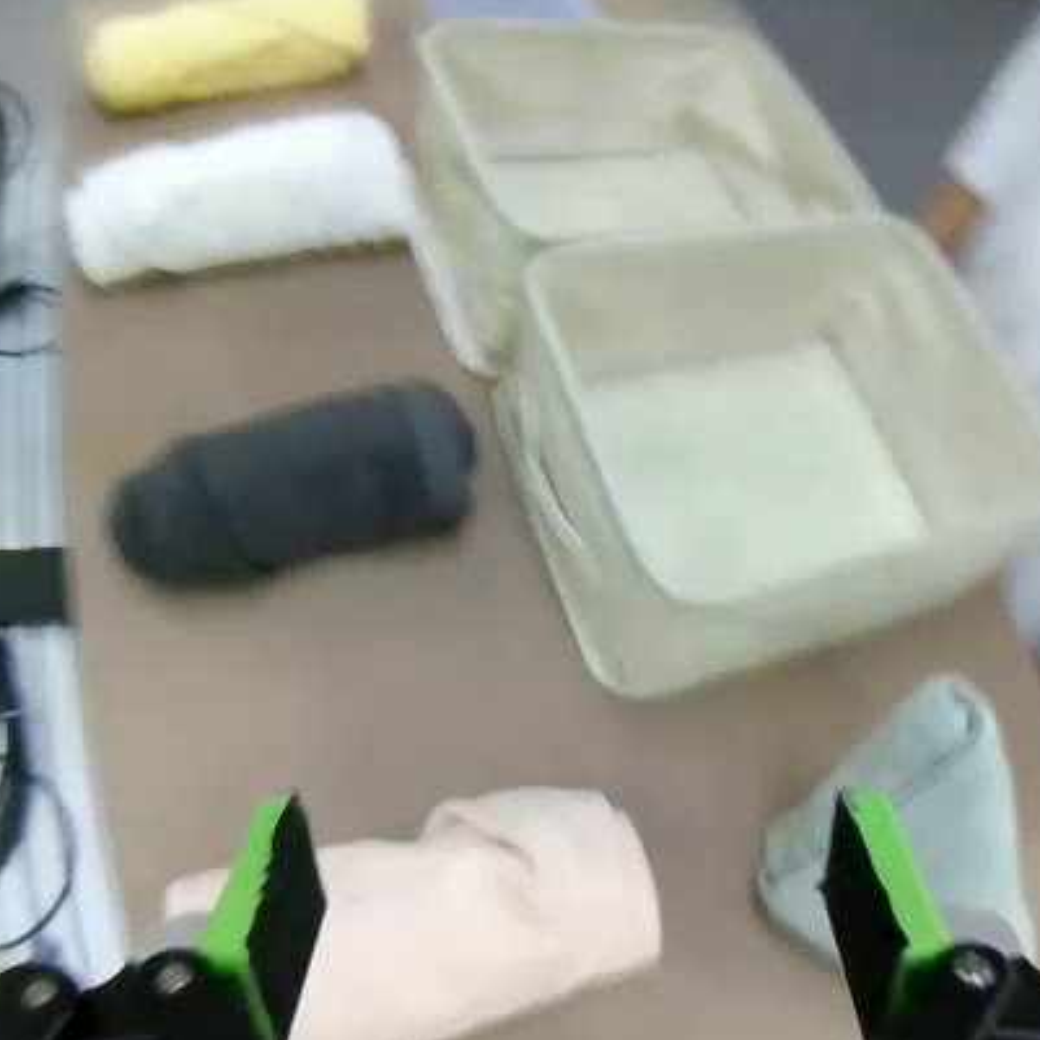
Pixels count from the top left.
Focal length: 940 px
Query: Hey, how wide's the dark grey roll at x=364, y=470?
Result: Approximately 3.3 in
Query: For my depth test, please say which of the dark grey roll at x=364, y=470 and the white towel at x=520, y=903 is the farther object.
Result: The dark grey roll
